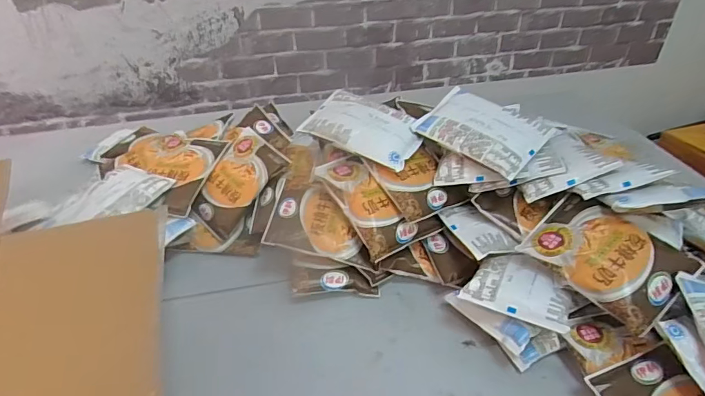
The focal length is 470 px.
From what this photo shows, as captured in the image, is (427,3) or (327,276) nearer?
(327,276)

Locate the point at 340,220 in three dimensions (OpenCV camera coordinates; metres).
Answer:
(-0.014, 0.026, 0.536)

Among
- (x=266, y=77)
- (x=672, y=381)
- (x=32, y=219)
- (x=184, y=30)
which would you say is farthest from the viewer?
(x=266, y=77)

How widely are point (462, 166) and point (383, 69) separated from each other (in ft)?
2.24

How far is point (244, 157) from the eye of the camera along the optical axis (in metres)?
0.61

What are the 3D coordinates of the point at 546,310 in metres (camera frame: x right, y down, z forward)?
(0.179, 0.104, 0.432)

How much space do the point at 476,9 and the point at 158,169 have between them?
0.85 m

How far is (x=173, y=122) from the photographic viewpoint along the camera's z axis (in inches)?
41.71

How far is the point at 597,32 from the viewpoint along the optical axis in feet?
4.19

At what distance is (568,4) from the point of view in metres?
1.18

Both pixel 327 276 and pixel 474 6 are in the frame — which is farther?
pixel 474 6

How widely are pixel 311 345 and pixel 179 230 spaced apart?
215 mm

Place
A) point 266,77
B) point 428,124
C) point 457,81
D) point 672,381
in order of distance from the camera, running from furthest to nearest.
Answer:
point 457,81 → point 266,77 → point 428,124 → point 672,381

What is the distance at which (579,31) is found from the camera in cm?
124.5

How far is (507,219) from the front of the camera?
506mm

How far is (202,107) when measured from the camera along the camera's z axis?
3.496 feet

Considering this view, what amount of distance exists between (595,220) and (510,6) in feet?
2.79

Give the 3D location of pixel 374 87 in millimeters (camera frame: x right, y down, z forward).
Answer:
(54, -271, 1166)

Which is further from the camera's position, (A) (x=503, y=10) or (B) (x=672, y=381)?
(A) (x=503, y=10)

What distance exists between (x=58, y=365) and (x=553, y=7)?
49.16 inches

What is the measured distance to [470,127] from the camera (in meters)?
0.52

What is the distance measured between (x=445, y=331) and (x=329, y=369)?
12.5cm

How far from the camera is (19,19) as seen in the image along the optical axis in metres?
0.87
